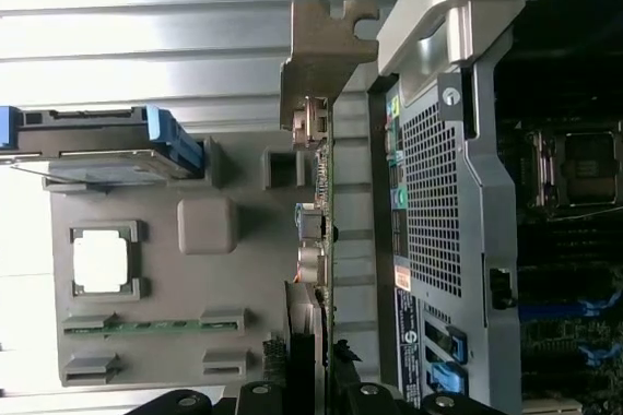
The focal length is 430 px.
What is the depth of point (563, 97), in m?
0.354
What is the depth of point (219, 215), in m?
0.221
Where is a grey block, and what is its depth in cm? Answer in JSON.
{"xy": [207, 220], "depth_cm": 22.1}
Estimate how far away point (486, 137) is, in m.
0.217
